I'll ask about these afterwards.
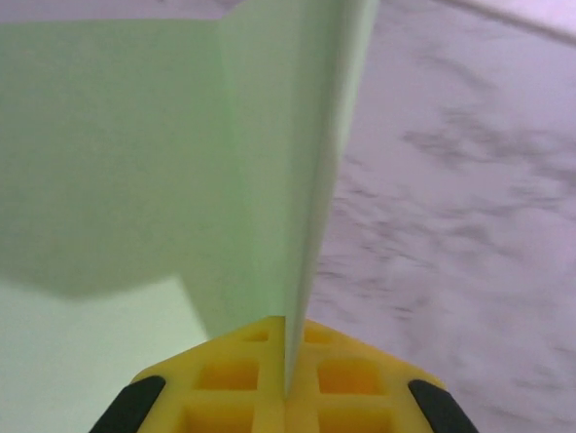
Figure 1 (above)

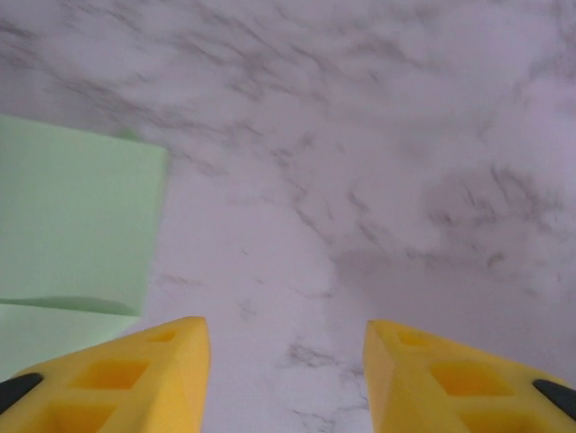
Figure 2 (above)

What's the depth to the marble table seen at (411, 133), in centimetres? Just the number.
25.5
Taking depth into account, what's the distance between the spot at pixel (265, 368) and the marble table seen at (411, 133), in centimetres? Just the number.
17.8
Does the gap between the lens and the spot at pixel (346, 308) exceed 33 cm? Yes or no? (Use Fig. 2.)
No.
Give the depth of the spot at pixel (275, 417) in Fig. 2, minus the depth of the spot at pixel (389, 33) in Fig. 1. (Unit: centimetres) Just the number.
-13.5
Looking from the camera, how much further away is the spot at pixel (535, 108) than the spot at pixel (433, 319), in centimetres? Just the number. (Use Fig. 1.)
9.7
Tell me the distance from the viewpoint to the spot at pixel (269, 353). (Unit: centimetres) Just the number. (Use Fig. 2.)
23.1
